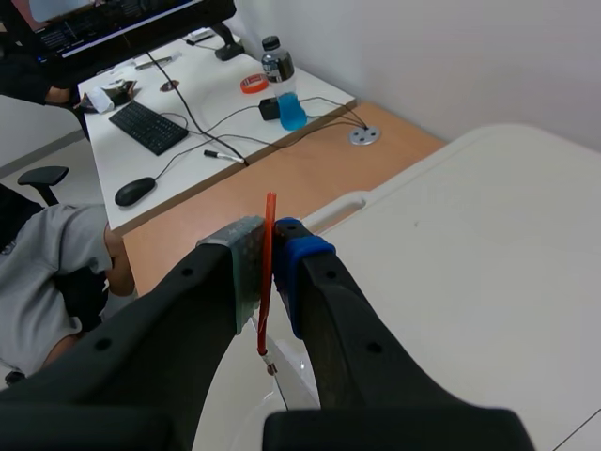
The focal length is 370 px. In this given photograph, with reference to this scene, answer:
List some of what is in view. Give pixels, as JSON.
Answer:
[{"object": "orange handle", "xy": [270, 211]}]

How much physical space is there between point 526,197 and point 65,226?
1.122 m

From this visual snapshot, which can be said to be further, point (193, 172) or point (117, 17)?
point (117, 17)

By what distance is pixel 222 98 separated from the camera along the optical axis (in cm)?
116.9

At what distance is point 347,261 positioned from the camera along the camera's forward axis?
370mm

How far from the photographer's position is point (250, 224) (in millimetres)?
117

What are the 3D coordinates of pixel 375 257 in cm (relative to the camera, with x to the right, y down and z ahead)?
(6.9, 3.4, 36.4)

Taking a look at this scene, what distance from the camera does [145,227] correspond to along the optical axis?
834mm

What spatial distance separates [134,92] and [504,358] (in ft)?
4.904

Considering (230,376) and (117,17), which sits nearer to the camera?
(230,376)

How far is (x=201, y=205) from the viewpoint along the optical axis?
0.843 meters

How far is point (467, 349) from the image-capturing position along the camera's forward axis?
0.286 m

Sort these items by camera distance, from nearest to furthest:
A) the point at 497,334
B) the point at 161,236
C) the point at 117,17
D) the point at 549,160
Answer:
the point at 497,334 < the point at 549,160 < the point at 161,236 < the point at 117,17

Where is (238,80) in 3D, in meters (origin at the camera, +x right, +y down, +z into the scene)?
(-0.228, -0.482, 1.233)

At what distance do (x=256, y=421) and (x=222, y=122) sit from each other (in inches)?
35.82

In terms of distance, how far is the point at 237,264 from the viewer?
0.341 ft

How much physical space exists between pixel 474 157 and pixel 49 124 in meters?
3.342

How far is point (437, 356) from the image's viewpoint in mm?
289
